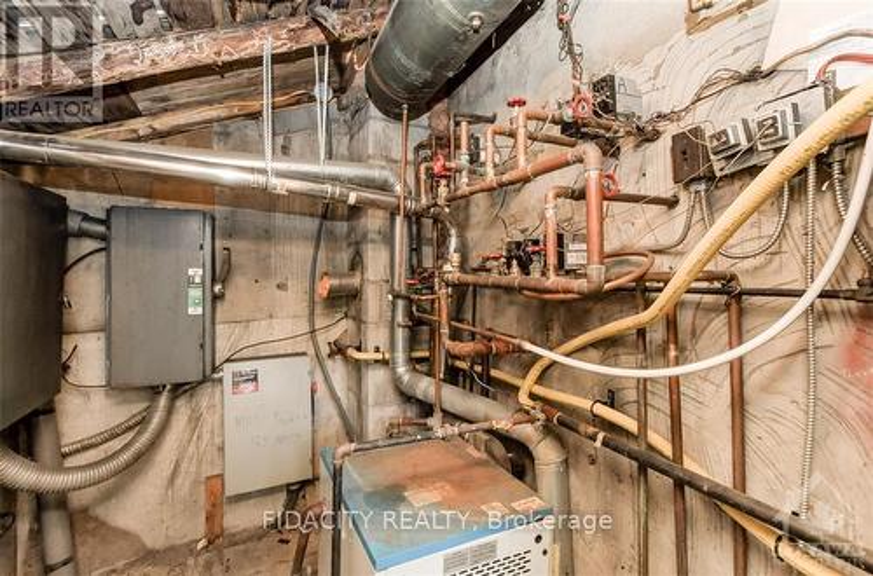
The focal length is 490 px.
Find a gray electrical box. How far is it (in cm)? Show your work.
Location: (159, 297)
Edge pixels: (158, 384), (159, 208)
Size in pixels = sqrt((159 - 158)^2 + (384 - 208)^2) = 176 px
True size: about 70.5 cm
Depth = focal length * true size / size in pixels = 490 * 70.5 / 176 = 196.3 cm
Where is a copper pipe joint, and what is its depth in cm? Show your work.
Location: (481, 348)
Edge pixels: (446, 349), (519, 348)
Size in pixels = sqrt((519 - 446)^2 + (349 - 348)^2) = 73 px
True size: about 22.9 cm
Depth = focal length * true size / size in pixels = 490 * 22.9 / 73 = 153.7 cm
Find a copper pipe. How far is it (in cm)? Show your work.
Location: (554, 281)
Edge pixels: (447, 283), (650, 267)
Size in pixels = sqrt((650 - 447)^2 + (283 - 267)^2) = 204 px
True size: about 47.0 cm
Depth = focal length * true size / size in pixels = 490 * 47.0 / 204 = 112.9 cm
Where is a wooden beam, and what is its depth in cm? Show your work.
Location: (187, 119)
Edge pixels: (65, 135), (311, 96)
Size in pixels = sqrt((311 - 65)^2 + (135 - 96)^2) = 249 px
True size: about 103.4 cm
Depth = focal length * true size / size in pixels = 490 * 103.4 / 249 = 203.5 cm
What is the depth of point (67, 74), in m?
1.47
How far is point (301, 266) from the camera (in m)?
2.40
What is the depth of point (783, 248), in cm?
100.7
